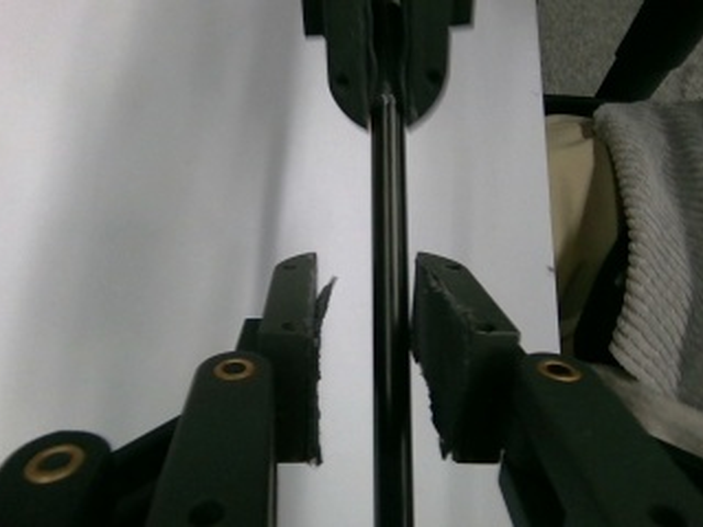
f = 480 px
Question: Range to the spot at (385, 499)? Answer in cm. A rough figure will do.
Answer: The spot at (385, 499) sits about 9 centimetres away.

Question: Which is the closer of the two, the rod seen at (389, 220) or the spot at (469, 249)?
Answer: Looks like the rod seen at (389, 220).

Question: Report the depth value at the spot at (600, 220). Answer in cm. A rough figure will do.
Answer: Depth: 32 centimetres.

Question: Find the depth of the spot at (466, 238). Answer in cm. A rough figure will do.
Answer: 20 centimetres or so.

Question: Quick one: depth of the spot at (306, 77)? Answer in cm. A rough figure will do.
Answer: That's 21 centimetres.

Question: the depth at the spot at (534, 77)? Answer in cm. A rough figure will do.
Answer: The camera is 22 centimetres from the spot at (534, 77).

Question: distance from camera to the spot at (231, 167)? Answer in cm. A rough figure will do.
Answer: Roughly 20 centimetres from the viewpoint.

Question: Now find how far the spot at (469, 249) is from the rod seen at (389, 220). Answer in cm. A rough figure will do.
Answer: approx 12 centimetres

